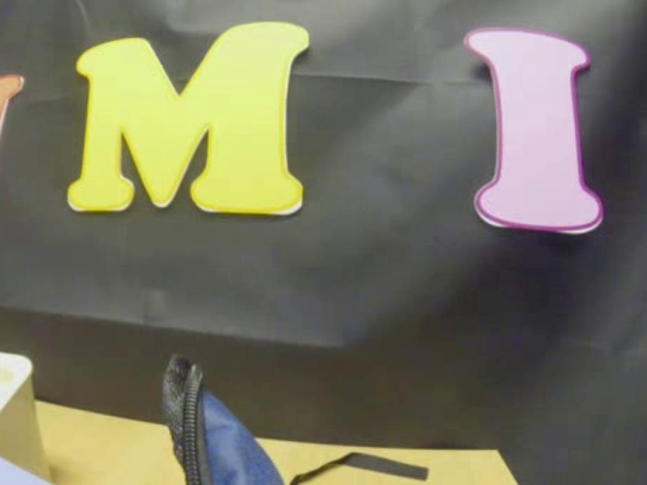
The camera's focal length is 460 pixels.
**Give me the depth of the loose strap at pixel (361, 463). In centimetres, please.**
54.0 centimetres.

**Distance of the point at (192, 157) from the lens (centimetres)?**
59.3 centimetres.

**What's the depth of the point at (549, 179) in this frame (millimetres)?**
497 millimetres.

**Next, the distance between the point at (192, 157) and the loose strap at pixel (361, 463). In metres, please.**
0.512 metres.

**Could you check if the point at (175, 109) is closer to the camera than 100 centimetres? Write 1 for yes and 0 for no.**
1

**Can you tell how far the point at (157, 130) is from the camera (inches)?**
23.7 inches.

